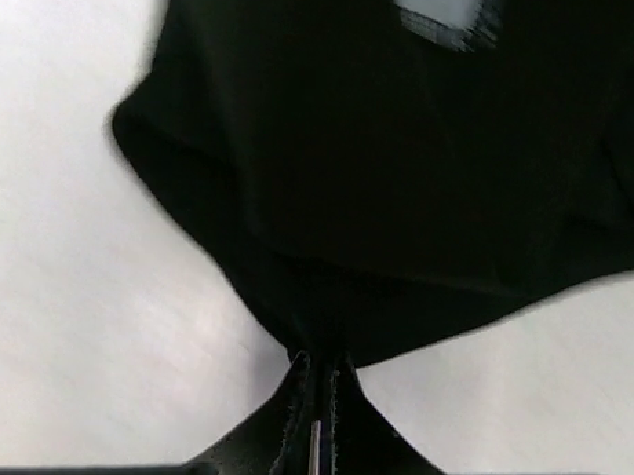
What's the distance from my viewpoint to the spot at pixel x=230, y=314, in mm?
147

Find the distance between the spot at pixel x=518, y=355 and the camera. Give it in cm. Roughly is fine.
15

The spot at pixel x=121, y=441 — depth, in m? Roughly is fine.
0.15

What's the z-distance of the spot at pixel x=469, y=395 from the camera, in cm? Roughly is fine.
15

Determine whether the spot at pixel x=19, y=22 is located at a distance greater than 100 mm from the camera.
yes

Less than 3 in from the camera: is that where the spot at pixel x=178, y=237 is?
no

